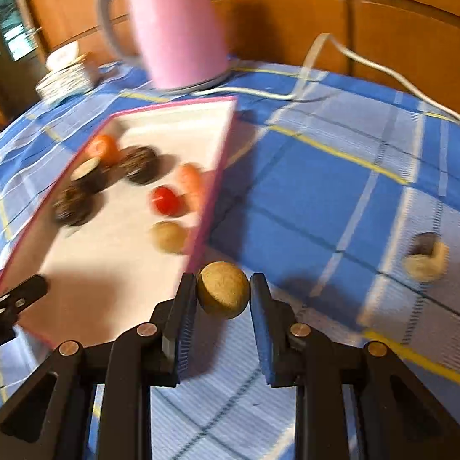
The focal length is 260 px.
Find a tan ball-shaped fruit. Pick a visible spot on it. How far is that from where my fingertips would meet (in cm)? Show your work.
Where the fingertips would meet: at (225, 282), depth ~ 12.9 cm
Tan ball-shaped fruit: at (222, 289), depth ~ 10.9 cm
Ahead = object depth - fingertip depth = 10.9 - 12.9 = -2.0 cm
Right of the fingertips ~ -0.1 cm
Down from the fingertips ~ -0.2 cm
Straight-line distance = sqrt(ahead**2 + right**2 + down**2) = sqrt((-2.0)**2 + (-0.1)**2 + (-0.2)**2) = 2.0 cm
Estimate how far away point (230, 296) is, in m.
0.108
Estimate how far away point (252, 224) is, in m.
0.208
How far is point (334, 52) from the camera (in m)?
0.361
